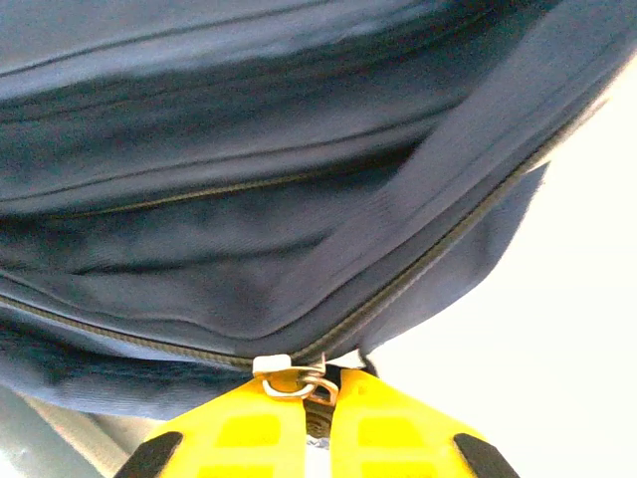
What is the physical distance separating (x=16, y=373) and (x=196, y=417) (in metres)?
0.102

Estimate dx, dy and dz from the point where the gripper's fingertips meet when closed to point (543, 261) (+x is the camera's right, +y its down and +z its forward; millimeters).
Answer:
(87, -29, 58)

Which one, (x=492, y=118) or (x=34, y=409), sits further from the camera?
(x=34, y=409)

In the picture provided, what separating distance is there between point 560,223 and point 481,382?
70 mm

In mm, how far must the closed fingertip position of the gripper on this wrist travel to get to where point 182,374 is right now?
54

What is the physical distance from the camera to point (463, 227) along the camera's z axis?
3.35 inches

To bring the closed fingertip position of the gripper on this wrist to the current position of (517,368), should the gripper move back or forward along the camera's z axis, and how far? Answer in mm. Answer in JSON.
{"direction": "forward", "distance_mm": 60}

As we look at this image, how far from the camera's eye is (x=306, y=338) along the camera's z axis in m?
0.087

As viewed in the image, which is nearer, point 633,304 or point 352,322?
point 352,322

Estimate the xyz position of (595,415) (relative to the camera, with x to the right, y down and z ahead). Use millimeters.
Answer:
(107, 67, 150)

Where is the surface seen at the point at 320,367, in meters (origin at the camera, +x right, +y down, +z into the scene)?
(0.001, 0.027, 0.085)

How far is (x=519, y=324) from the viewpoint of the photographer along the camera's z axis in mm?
153

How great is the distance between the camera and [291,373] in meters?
0.085

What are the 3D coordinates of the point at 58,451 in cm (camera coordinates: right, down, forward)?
(-10.5, 8.4, 15.6)

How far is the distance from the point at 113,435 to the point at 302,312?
0.434ft

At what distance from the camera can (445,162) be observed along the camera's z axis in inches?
3.37

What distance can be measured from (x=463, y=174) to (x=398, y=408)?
49mm

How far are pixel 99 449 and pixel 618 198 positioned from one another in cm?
23.0

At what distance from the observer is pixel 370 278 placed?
0.294 ft

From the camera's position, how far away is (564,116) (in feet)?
0.256

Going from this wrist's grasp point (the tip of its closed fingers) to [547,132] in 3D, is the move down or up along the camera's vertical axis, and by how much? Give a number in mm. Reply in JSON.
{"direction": "up", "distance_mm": 58}

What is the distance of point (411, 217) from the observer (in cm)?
8.8

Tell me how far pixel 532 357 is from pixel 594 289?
3.5cm

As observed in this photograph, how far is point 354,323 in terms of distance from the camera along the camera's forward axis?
8.8 cm

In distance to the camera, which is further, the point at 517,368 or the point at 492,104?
the point at 517,368
